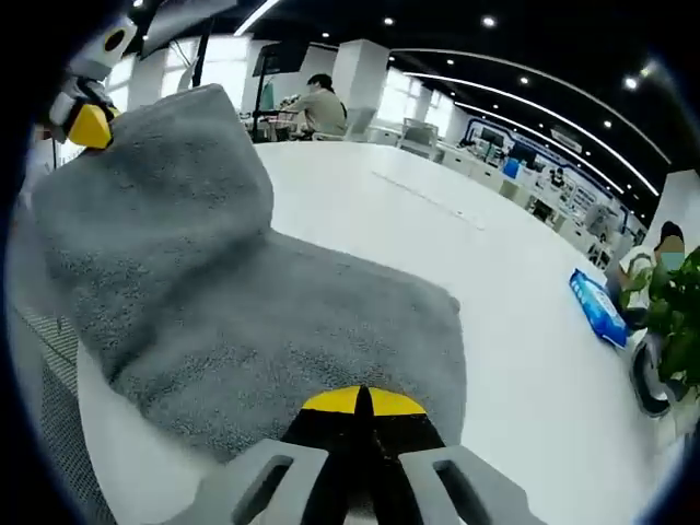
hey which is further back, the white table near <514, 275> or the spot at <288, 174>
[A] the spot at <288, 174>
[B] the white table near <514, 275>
A
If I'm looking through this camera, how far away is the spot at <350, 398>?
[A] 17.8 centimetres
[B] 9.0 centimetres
B
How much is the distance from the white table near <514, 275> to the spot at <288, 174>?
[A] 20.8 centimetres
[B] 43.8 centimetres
B
